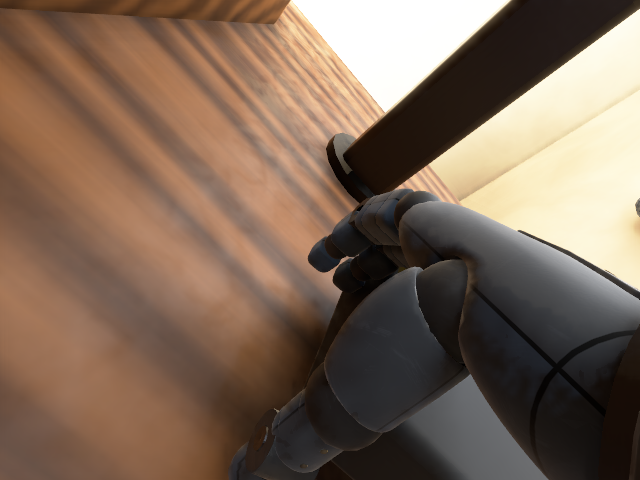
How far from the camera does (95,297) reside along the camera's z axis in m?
0.138

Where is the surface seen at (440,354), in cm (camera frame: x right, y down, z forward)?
(2.5, 2.3, 6.7)

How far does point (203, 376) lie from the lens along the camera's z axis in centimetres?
15.2

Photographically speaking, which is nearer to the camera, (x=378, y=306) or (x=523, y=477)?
(x=378, y=306)

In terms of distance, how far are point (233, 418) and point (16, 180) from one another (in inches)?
5.58

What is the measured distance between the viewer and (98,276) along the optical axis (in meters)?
0.143

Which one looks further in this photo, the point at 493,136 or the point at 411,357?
the point at 493,136

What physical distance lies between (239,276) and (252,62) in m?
0.266

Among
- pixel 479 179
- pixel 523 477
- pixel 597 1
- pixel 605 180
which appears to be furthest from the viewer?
pixel 479 179

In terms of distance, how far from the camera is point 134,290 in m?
0.150

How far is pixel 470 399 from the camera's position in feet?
0.509

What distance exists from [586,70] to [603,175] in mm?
722

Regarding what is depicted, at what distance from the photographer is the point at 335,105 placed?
46.1cm

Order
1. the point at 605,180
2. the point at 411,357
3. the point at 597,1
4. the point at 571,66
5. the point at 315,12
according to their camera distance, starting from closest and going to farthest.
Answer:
the point at 411,357 → the point at 597,1 → the point at 605,180 → the point at 571,66 → the point at 315,12

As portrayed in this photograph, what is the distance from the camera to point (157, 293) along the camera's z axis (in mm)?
157

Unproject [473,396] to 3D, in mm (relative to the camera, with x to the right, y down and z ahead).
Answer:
(75, 76, 158)

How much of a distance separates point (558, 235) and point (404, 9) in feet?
4.662

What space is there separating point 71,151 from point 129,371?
0.113 m

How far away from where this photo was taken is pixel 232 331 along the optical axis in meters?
0.173

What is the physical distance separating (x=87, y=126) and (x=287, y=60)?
31.3cm

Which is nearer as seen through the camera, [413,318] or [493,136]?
[413,318]

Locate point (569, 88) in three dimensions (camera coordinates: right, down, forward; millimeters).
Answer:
(1325, -804, 1729)

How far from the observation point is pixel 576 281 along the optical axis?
53 millimetres
